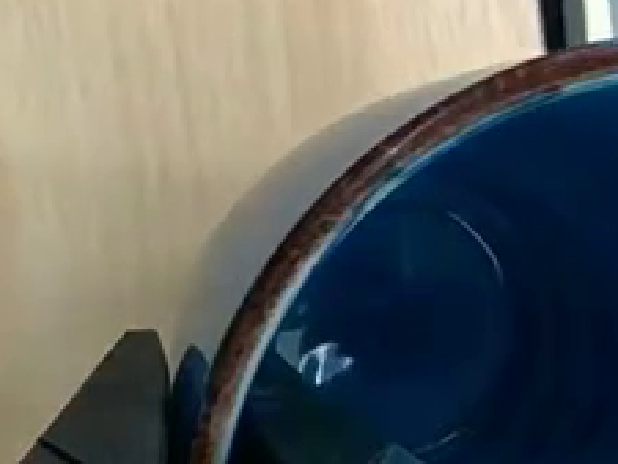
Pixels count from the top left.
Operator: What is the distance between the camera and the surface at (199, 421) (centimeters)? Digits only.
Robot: 8
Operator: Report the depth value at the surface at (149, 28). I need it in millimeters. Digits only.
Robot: 195
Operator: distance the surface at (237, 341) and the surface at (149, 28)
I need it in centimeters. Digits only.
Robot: 13
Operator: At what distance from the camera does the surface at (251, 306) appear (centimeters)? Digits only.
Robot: 8
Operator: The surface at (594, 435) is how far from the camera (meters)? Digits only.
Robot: 0.16
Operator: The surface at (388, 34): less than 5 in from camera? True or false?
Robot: false
